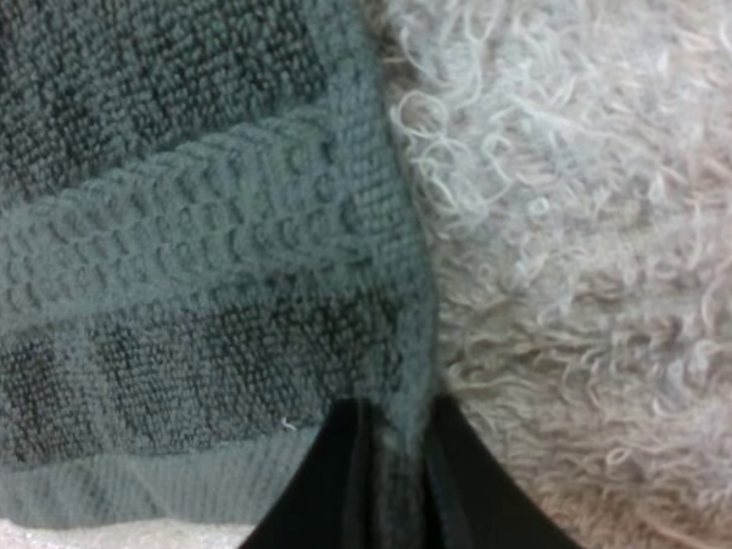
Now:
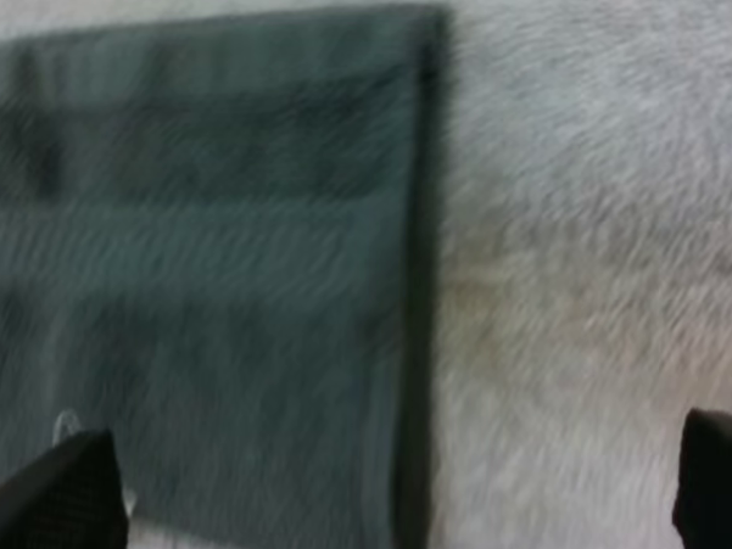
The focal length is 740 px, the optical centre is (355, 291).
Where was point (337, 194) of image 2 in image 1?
out of view
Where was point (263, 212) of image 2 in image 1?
out of view
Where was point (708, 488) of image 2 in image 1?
on the gripper
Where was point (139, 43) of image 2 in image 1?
out of view
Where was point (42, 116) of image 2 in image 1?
out of view
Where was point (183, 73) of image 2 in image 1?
out of view
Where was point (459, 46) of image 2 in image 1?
out of view
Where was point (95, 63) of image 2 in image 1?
out of view
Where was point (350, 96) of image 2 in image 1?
out of view
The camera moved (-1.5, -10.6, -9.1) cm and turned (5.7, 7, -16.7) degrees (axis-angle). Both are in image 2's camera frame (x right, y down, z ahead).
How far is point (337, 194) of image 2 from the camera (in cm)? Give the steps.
In image 1: out of view, so can't triangulate
Estimated depth ≈ 19.2 cm
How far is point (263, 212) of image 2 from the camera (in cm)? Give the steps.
In image 1: out of view, so can't triangulate
Estimated depth ≈ 20.4 cm
